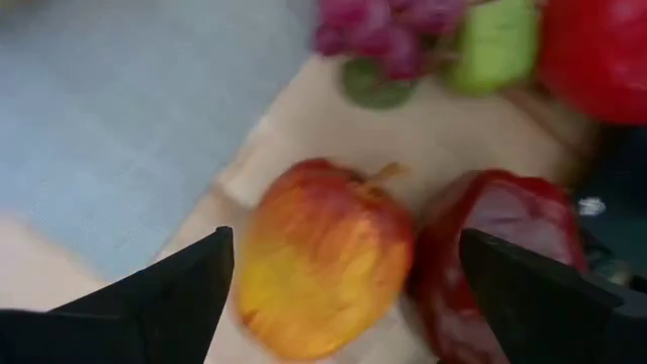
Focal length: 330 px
Prompt: Which object has less sideways clearance from the picture's left border, the yellow-red apple seen at (320, 258) or the dark red fruit seen at (518, 214)?
Response: the yellow-red apple

Prompt: From this camera angle, which side of the dark red fruit seen at (518, 214) should you search to find the yellow-red apple seen at (320, 258): left or right?
Response: left

